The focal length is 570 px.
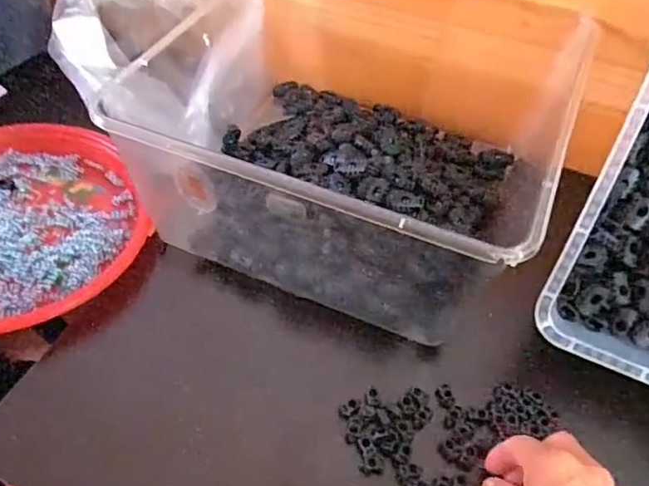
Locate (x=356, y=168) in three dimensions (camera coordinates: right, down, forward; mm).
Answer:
(25, -60, 468)

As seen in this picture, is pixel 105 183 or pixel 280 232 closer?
pixel 280 232

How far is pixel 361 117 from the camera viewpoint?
57.3cm

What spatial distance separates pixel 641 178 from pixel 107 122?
0.363 metres

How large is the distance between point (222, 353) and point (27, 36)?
0.438 meters

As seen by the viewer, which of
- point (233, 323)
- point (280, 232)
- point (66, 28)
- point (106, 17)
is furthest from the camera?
point (106, 17)

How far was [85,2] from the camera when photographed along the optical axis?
23.98 inches

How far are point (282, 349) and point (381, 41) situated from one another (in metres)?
0.328

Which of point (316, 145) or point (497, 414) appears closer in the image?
point (497, 414)

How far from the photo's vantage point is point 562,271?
1.226 ft

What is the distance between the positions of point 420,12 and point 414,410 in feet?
1.244

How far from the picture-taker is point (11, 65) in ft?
2.059

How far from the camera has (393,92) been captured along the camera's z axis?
2.057 feet

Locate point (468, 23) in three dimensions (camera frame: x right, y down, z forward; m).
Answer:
(0.131, -0.202, 0.557)

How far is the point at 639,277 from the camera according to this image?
39.7cm

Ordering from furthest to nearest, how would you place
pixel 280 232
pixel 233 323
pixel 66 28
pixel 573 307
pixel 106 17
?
1. pixel 106 17
2. pixel 66 28
3. pixel 233 323
4. pixel 280 232
5. pixel 573 307

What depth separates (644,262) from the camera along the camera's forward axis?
1.299 ft

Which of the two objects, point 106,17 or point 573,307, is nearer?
point 573,307

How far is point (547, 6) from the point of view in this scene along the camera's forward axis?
1.690 feet

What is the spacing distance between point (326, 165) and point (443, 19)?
0.660 feet

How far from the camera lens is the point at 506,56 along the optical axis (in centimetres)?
55.5

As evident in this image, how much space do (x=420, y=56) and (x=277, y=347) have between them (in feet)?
1.072

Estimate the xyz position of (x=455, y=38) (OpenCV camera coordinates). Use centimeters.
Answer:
(12.3, -19.4, 57.2)
